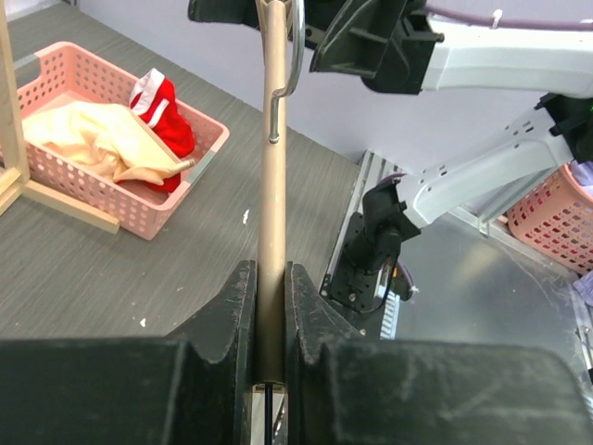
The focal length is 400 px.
Q1. The point at <405, 157> vs the point at <21, 266>: how much deeper into the scene is the first?
A1. 44 cm, approximately.

Q2. how far the point at <541, 227> from the point at <332, 82>
A2. 52 cm

Q3. The point at <9, 49> is how far from the camera?
A3. Its depth is about 36 cm.

Q4. Report the point-to-point distance between the point at <405, 157> and the point at <473, 108>.
A4. Close to 17 cm.

